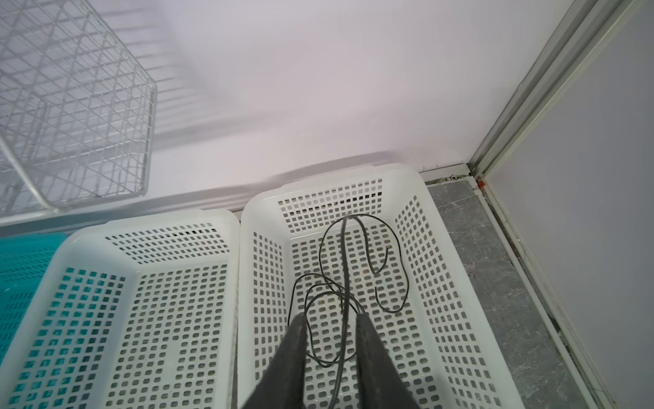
1. Would you say the white slotted basket at (123, 338) is less than 0.91 m from the gripper's fingertips?
A) No
B) Yes
B
